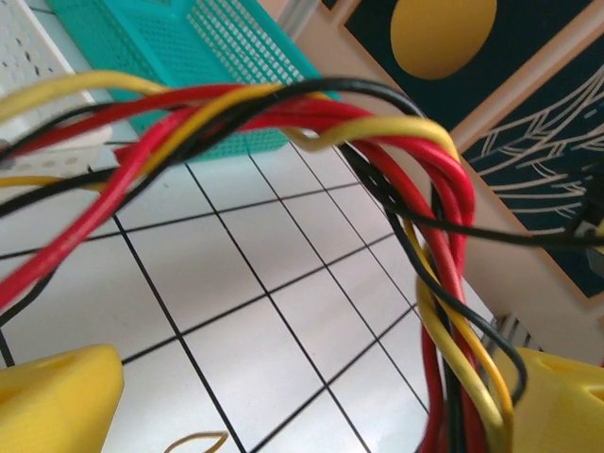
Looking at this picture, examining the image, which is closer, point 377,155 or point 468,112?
point 377,155

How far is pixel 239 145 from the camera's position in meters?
0.423

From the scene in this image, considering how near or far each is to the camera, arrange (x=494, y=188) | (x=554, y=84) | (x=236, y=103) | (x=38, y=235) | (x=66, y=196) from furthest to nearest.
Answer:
1. (x=494, y=188)
2. (x=554, y=84)
3. (x=66, y=196)
4. (x=38, y=235)
5. (x=236, y=103)

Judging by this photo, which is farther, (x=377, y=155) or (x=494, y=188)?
(x=494, y=188)

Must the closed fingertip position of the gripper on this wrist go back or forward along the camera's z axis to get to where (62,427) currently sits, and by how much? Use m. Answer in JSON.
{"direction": "back", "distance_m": 0.021}

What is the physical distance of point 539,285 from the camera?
2.053ft

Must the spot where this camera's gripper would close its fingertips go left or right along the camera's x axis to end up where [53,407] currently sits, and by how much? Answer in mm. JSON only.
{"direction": "left", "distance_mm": 48}

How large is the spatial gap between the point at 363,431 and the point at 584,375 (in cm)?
29.9

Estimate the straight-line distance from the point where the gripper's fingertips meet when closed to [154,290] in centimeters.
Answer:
23.6

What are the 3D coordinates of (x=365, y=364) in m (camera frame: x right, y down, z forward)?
(0.067, 0.140, 0.382)

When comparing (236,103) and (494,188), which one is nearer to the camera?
(236,103)

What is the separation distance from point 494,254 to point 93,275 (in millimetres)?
627

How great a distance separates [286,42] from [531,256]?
20.47 inches

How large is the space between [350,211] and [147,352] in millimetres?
351

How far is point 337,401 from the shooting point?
336 millimetres

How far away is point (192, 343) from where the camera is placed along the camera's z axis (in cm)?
28.9

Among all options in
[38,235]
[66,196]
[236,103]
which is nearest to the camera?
[236,103]

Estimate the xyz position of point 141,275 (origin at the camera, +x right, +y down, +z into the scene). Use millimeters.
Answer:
(-128, 37, 299)

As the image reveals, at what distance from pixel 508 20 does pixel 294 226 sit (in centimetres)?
48.7

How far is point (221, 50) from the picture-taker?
55.1 centimetres

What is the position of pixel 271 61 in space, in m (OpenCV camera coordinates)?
(-0.040, -0.232, 0.517)

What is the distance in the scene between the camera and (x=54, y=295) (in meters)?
0.252

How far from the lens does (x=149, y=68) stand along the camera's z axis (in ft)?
1.007

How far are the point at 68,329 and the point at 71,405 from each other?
0.204 meters

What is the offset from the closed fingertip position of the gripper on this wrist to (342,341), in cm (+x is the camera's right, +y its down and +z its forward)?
(4.2, 8.1, 29.0)

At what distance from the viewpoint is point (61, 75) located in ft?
0.884

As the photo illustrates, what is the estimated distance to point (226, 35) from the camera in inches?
21.37
